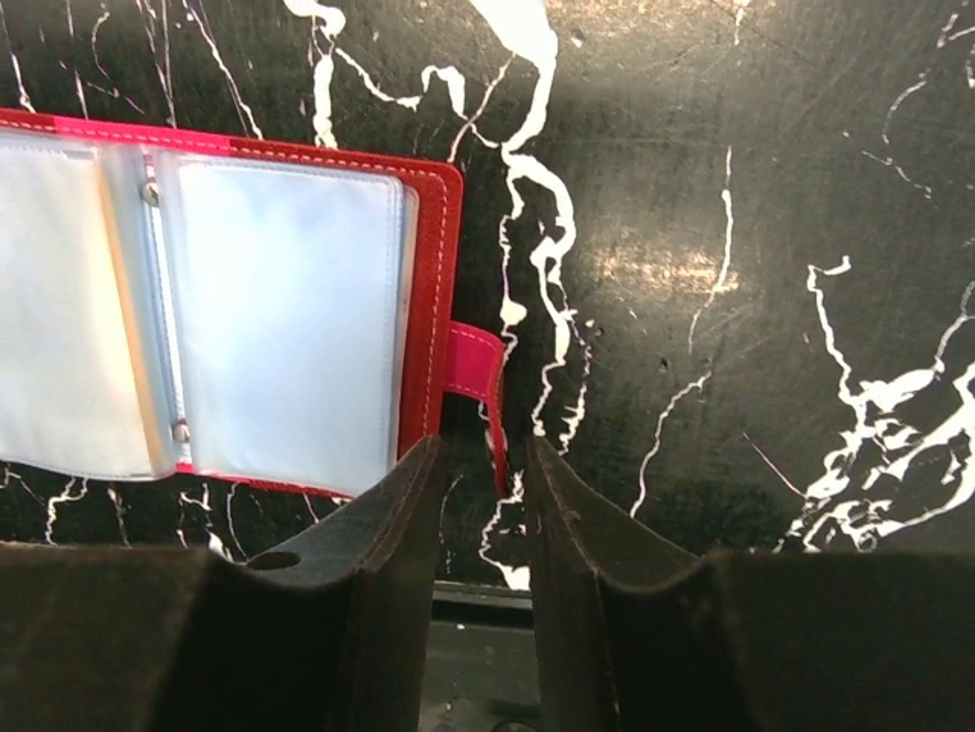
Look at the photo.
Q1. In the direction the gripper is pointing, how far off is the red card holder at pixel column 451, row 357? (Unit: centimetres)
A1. 3.2cm

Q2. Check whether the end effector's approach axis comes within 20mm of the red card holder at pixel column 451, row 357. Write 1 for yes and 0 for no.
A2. 1

